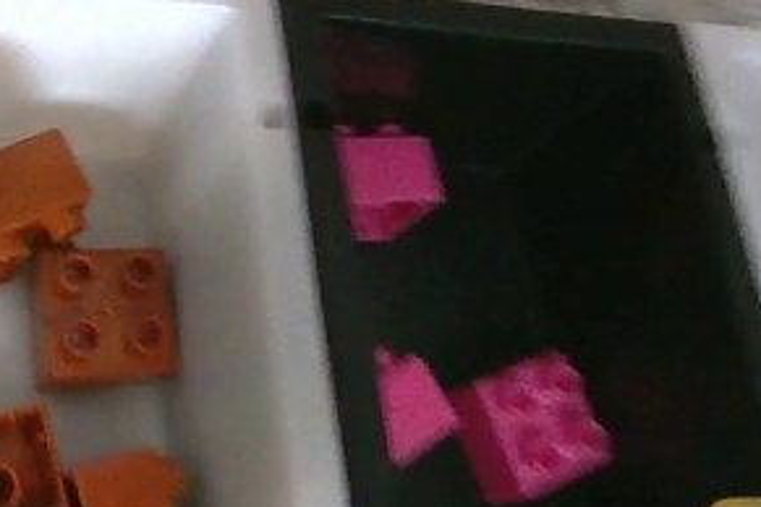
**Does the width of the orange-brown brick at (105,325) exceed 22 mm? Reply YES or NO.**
YES

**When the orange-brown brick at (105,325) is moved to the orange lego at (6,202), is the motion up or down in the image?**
up

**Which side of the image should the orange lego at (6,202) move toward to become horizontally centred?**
right

